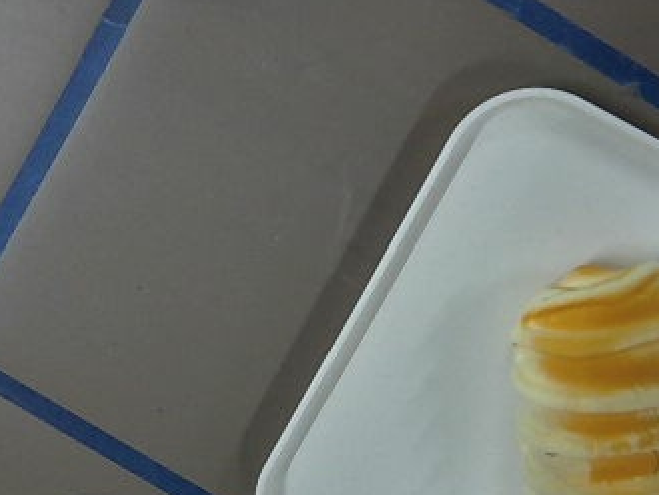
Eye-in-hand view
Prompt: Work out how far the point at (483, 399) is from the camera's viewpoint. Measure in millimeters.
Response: 376 mm.

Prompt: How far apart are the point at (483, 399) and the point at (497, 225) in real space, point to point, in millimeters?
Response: 72 mm.

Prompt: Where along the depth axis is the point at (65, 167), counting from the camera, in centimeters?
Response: 36.1 cm.

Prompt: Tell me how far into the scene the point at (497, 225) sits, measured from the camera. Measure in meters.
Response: 0.356 m.

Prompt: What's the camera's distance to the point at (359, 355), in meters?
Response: 0.374 m.

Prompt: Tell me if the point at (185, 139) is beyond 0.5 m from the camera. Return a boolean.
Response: False

